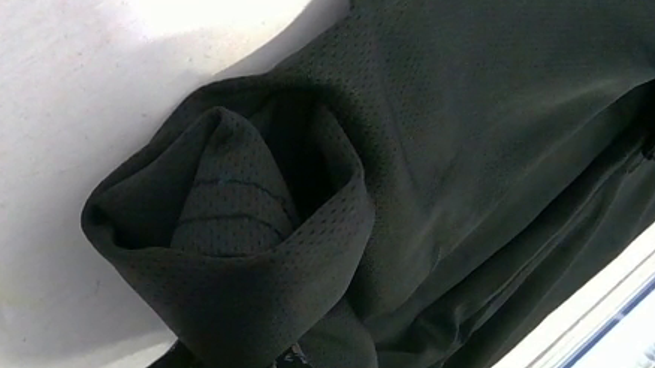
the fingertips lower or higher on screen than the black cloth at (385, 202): lower
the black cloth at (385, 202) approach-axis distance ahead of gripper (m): 0.02
